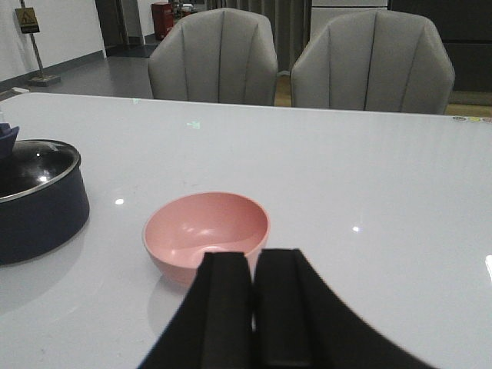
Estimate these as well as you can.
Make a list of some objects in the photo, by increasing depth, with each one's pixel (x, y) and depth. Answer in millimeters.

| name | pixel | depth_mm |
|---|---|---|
| pink bowl | [177, 237] | 430 |
| black pot | [44, 202] | 434 |
| gray chair | [380, 60] | 1207 |
| gray chair | [221, 55] | 1381 |

